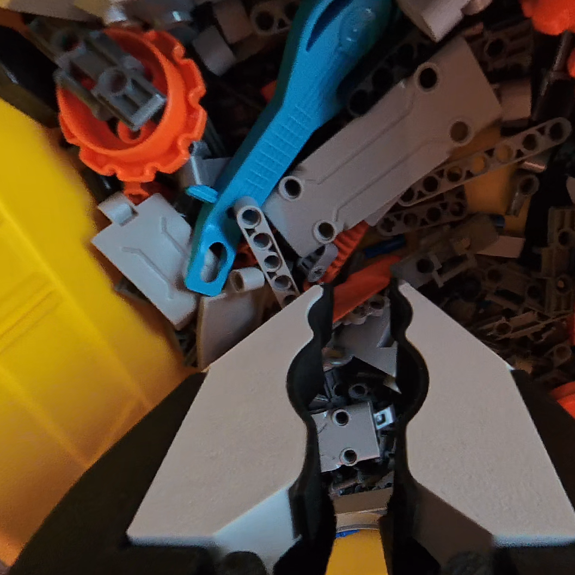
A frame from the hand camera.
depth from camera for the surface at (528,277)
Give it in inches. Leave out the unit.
6
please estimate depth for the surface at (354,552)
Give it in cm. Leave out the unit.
21
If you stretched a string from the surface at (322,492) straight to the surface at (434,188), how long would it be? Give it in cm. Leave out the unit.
14
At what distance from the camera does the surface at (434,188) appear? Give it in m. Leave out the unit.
0.14
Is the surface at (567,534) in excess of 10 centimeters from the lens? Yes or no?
No.
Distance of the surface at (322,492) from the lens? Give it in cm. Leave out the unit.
19
